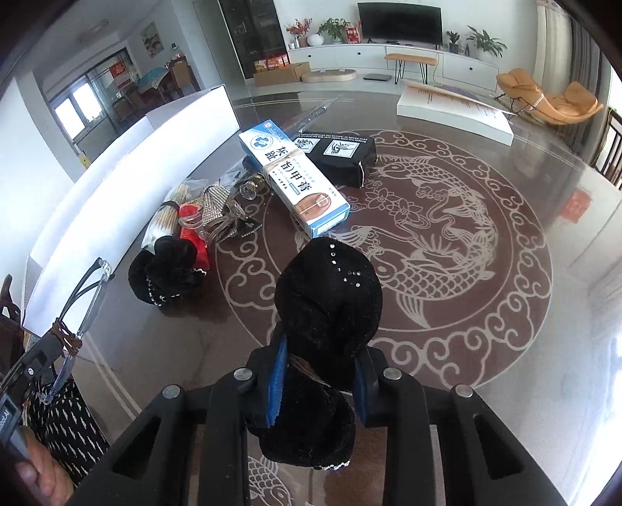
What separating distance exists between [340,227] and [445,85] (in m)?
2.740

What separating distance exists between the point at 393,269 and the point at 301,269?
0.106 meters

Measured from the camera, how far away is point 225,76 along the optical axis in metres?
3.102

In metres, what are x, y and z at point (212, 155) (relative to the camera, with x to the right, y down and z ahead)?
(-0.175, -0.191, 0.351)

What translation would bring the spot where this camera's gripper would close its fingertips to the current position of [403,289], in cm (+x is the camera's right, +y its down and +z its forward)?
(6.6, -1.9, 4.4)

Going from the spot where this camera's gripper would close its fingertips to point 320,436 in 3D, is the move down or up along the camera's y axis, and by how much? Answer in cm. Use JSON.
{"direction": "down", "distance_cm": 3.5}

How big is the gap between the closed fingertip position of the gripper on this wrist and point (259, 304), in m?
0.074

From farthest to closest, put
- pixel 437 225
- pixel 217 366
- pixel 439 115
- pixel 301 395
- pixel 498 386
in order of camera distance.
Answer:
pixel 439 115, pixel 437 225, pixel 217 366, pixel 498 386, pixel 301 395

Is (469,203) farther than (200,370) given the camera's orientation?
Yes

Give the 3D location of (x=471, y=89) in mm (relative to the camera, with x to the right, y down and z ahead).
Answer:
(1644, -1867, 1579)

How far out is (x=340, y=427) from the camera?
8.7 centimetres

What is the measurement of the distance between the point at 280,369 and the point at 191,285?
125mm

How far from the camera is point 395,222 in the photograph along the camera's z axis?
208mm

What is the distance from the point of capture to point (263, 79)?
7.446 feet

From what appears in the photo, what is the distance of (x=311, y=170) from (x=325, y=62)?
3.008 m

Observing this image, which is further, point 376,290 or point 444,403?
point 376,290

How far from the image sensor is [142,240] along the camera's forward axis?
0.270 m

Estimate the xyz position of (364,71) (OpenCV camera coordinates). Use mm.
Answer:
(563, -2221, 2002)

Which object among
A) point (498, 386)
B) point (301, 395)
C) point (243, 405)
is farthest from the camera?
point (498, 386)

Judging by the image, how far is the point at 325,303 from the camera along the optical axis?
0.310 feet

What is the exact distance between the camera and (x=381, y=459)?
0.113 meters

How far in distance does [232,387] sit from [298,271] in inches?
2.17

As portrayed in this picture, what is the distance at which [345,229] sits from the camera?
213 mm

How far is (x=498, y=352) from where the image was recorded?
0.131 metres

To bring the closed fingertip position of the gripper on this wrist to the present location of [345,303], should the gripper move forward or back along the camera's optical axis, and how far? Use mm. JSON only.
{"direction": "back", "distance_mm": 35}

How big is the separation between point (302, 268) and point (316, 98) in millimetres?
478

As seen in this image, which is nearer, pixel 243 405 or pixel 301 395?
pixel 243 405
